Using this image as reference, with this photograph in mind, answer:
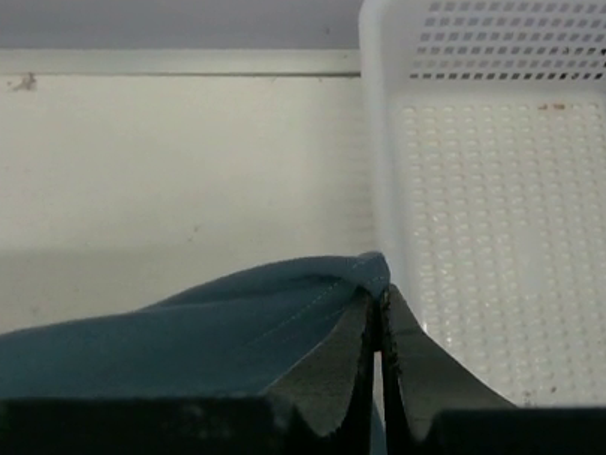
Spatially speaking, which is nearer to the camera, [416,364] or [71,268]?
[416,364]

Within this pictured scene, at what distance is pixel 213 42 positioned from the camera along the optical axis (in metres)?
0.450

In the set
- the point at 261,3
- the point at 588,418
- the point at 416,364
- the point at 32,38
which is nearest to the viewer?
the point at 588,418

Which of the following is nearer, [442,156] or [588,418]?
[588,418]

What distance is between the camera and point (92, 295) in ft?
1.344

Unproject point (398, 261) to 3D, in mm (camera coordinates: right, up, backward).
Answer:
(54, -19, -325)

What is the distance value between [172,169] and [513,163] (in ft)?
0.843

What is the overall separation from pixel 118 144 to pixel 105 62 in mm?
67

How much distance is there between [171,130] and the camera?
0.437 meters

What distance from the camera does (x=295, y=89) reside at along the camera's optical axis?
450mm

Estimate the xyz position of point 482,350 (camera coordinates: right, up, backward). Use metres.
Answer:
(0.129, -0.089, -0.412)

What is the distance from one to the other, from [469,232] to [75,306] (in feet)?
0.907

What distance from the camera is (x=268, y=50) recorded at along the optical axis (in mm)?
462

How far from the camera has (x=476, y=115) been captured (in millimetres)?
452

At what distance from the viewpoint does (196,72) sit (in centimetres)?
45.2

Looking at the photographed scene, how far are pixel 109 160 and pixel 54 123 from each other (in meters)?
0.047

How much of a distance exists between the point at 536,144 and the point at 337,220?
0.173 metres

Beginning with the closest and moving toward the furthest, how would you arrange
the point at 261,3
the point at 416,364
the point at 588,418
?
1. the point at 588,418
2. the point at 416,364
3. the point at 261,3

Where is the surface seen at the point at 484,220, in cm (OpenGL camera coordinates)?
(13.7, 0.5, -43.3)

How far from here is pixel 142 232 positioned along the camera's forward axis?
0.421m

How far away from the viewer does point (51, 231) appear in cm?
41.7

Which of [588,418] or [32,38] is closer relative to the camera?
[588,418]

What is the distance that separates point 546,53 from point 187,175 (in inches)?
11.01
